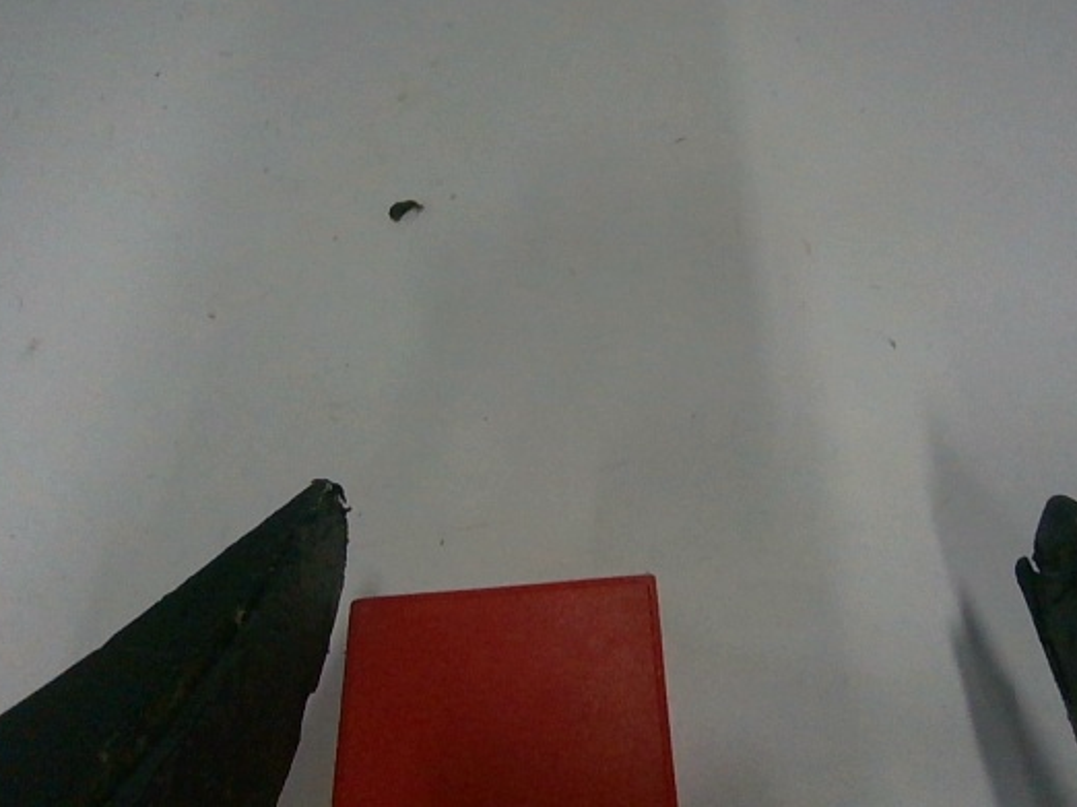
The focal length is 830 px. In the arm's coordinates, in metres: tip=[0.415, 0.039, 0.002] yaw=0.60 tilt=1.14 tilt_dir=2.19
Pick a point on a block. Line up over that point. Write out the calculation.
Block: at (504, 694)
Where the gripper would land: (683, 590)
Offset right in the image ≈ -0.020 m
Offset up in the image ≈ -0.022 m
Image right, in the arm's axes = (cos(yaw), sin(yaw)) = (cos(0.60), sin(0.60)) = (0.825, 0.565)
Image up, in the arm's axes = (-sin(yaw), cos(yaw)) = (-0.565, 0.825)
Move = offset right × image right + offset up × image up = -0.020 × (0.825, 0.565) + (-0.022) × (-0.565, 0.825) = (-0.004, -0.029) m
New position = tip + move = (0.415, 0.039) + (-0.004, -0.029) = (0.411, 0.010) m
Distance to move = √((-0.004)² + (-0.029)²) = 0.029 m
Already lined up (within 0.02 m)? 0.029 ≥ 0.02, so no
